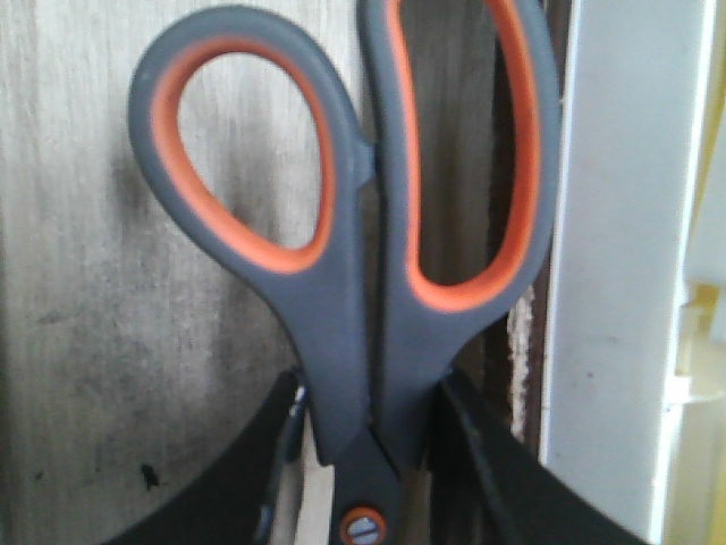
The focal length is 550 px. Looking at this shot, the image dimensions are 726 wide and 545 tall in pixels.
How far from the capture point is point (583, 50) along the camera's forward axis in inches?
5.22

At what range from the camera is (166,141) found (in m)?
0.09

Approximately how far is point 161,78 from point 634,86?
0.10 meters

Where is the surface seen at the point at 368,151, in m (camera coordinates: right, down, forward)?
(0.000, -0.019, 0.096)

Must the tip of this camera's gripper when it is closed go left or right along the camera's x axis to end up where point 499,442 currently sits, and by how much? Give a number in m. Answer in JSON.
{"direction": "right", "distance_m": 0.020}

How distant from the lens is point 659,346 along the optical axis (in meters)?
0.13

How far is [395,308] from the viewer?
9.9 cm

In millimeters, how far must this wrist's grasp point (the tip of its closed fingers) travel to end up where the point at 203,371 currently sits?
55

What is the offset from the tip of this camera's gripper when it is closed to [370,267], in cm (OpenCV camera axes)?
(0.0, -3.0, 0.2)

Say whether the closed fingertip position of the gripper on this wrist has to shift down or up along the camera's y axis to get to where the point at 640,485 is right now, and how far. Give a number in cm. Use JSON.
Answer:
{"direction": "down", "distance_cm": 2.1}

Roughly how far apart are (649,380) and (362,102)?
0.337 ft

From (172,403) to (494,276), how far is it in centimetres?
9.3

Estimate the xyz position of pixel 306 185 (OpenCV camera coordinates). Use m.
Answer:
(-0.017, -0.021, 0.155)

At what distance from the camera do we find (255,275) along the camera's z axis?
9.7 centimetres

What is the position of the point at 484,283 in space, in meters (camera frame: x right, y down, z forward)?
(0.021, 0.004, 0.100)

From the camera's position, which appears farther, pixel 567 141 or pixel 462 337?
pixel 567 141

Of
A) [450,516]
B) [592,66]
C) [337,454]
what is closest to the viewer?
[450,516]

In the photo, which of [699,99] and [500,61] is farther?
[500,61]

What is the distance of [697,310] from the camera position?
0.13 metres

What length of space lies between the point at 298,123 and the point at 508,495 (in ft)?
0.36

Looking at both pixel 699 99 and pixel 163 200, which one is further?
pixel 699 99

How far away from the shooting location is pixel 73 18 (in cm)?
12.5

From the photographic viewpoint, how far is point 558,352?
0.14 metres

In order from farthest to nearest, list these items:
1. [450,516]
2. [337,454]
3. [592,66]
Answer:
[592,66] → [337,454] → [450,516]

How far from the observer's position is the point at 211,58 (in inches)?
3.63

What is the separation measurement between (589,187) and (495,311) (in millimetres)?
52
